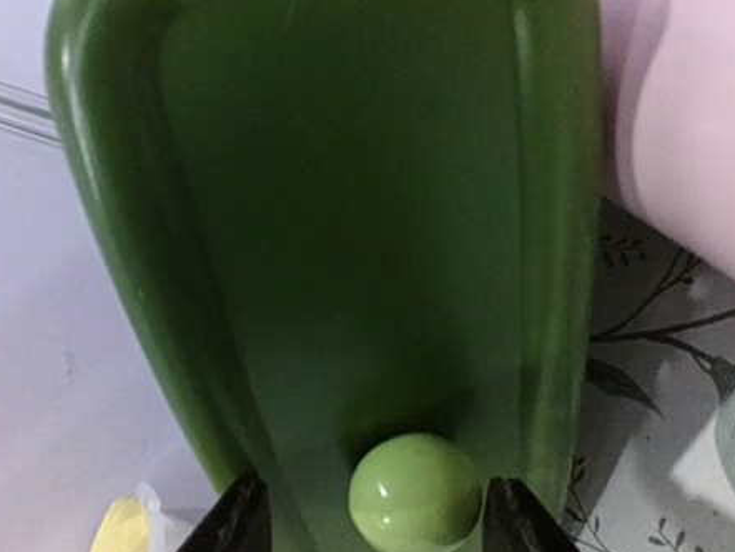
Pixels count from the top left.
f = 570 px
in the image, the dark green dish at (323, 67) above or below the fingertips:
above
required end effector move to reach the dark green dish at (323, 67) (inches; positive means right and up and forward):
-0.3, +3.0, +0.2
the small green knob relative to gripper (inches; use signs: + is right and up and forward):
+0.2, +0.5, -0.2
